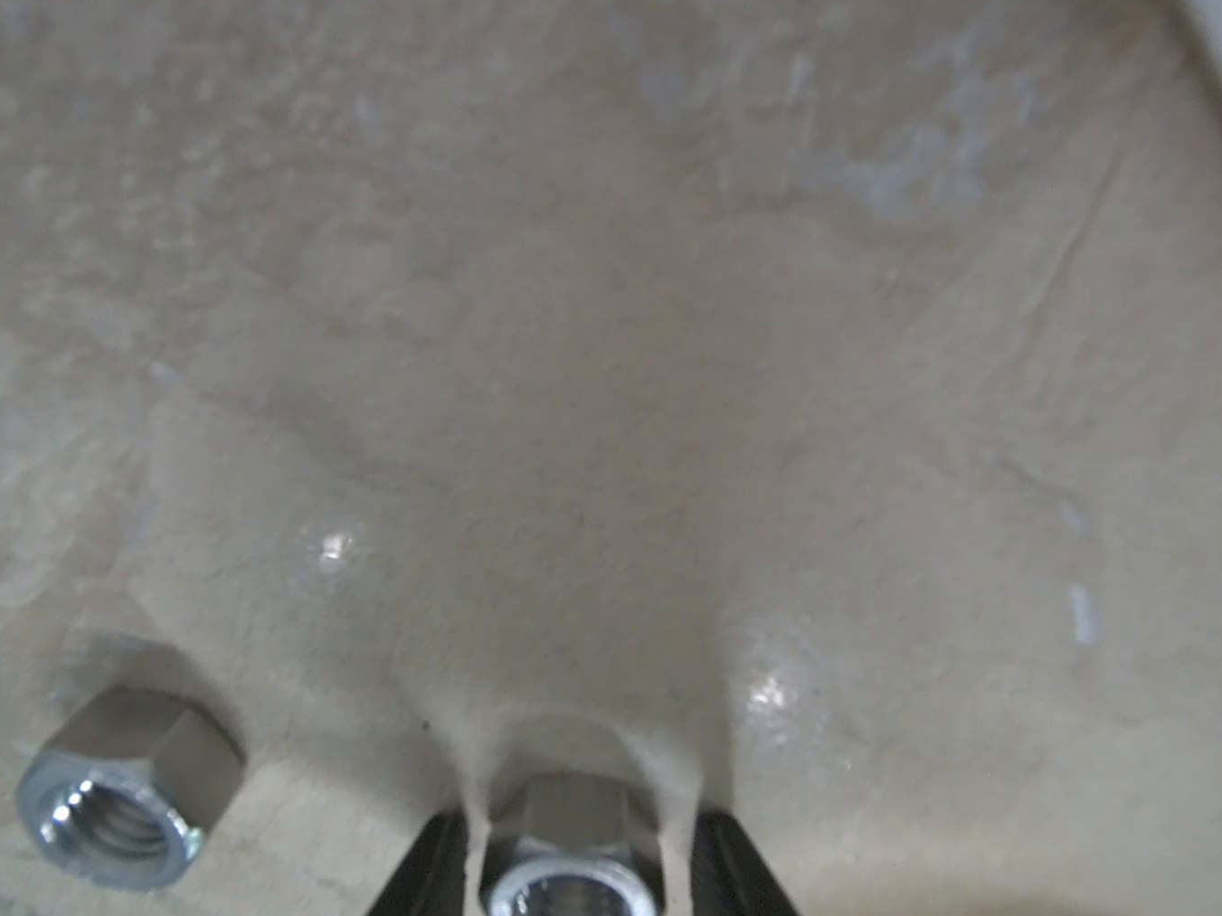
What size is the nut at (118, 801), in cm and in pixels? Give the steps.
True span ≈ 2.7 cm
Edges: (76, 873), (180, 699)
Apparent span = √((180 - 76)² + (873 - 699)²) = 203 px
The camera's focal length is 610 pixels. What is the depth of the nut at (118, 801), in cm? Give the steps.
Depth = focal length · true span / apparent span = 610 · 2.7 / 203 = 8.1 cm
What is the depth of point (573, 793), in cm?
8.6
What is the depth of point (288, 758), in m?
0.09
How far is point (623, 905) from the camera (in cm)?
8.3
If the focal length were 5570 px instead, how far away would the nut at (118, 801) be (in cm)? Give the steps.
Depth = focal length · true span / apparent span = 5570 · 2.7 / 203 = 74.1 cm
